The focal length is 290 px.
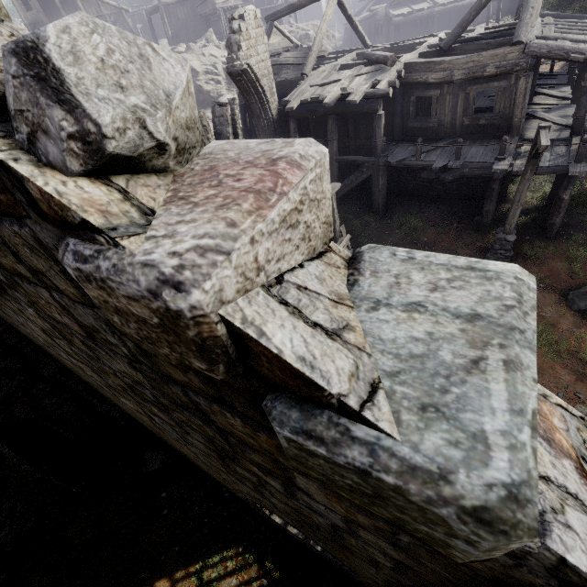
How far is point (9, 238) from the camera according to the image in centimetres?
129

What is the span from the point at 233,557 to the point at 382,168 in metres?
14.8

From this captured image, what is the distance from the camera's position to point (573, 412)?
4.40 feet

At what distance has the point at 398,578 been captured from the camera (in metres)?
2.40

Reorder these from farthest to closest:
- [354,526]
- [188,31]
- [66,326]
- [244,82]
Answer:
[188,31] → [244,82] → [66,326] → [354,526]

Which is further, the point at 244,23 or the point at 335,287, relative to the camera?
the point at 244,23

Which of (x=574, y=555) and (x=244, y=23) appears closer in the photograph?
(x=574, y=555)

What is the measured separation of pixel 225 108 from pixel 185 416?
12.9 m

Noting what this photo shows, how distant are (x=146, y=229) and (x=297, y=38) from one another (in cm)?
4319

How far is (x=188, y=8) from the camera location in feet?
124

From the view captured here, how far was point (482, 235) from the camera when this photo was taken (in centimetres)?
1260

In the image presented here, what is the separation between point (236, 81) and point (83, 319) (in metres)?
15.2

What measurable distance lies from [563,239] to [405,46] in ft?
46.9

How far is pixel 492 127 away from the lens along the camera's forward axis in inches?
491

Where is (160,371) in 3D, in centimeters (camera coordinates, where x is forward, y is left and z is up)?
(156, 71, -42)

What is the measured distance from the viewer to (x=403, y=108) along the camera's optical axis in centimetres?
1383

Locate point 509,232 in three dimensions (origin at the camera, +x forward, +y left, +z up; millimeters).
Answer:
(10609, -7808, 2205)

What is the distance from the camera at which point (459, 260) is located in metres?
1.15

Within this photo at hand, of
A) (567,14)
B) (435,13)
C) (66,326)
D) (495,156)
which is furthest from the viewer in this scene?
(435,13)

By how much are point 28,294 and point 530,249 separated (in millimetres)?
14937

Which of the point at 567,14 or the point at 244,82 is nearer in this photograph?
the point at 244,82

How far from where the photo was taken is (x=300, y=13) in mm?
67250

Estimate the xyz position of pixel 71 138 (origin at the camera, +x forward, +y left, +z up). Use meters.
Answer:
(0.84, 0.63, 0.44)
